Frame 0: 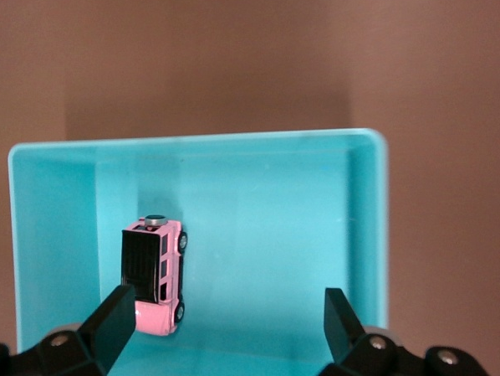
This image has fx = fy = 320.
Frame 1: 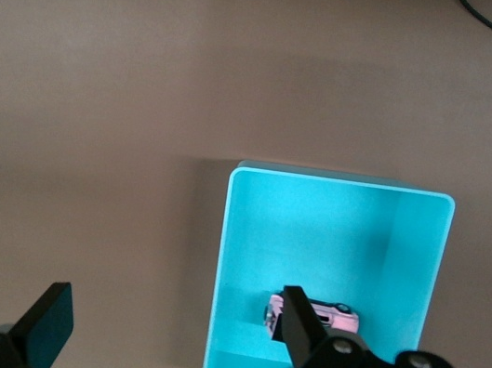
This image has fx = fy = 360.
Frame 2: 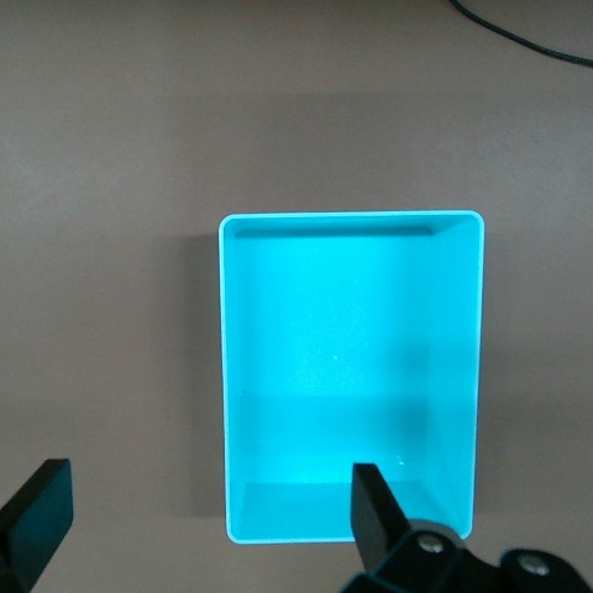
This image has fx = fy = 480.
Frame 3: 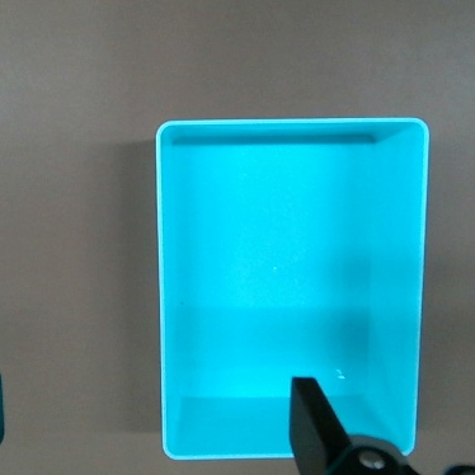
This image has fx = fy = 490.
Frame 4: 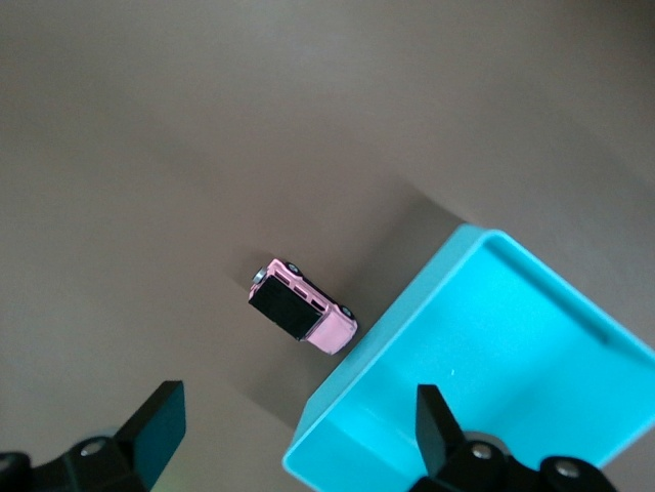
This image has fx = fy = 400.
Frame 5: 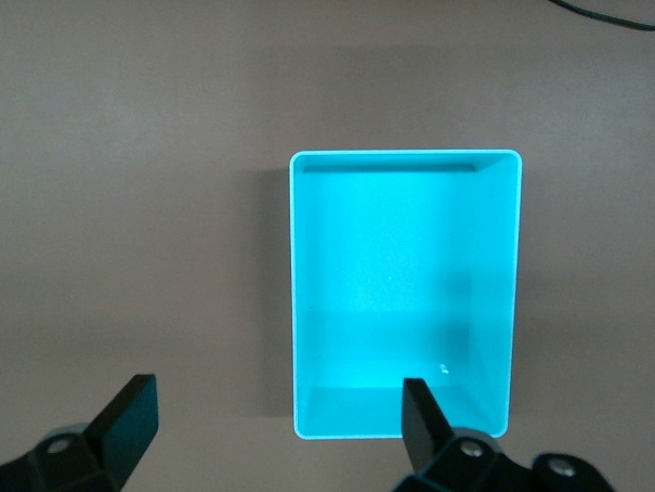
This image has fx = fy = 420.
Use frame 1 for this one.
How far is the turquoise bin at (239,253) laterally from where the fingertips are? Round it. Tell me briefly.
0.06 m right.
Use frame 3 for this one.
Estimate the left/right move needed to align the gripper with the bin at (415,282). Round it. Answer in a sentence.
It's 0.23 m right.
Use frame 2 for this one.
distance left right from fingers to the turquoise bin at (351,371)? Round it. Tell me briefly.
Roughly 0.13 m right for the turquoise bin at (351,371).
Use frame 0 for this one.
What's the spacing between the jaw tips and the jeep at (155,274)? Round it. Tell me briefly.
0.16 m, roughly.
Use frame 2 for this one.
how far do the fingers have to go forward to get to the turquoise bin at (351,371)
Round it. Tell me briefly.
Roughly 0.38 m ahead of the tips.
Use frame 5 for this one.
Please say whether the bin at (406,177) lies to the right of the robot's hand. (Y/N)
Y
